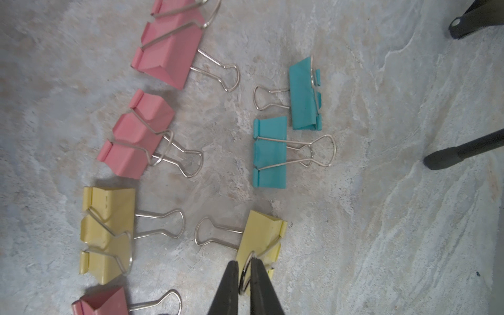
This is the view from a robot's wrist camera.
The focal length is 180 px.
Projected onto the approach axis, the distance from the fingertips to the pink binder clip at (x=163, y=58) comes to 6.0 centimeters.
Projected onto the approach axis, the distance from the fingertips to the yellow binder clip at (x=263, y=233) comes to 3.2 centimeters.
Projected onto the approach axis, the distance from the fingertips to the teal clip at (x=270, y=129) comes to 7.2 centimeters.
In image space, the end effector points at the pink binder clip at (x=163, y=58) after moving up.
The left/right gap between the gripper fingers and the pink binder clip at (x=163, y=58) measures 5.0 centimeters left.
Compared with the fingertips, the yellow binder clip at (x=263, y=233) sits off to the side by 1.3 centimeters right.
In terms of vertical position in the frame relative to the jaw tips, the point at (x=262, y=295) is further down.
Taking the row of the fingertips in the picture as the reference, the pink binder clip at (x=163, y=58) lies above it.
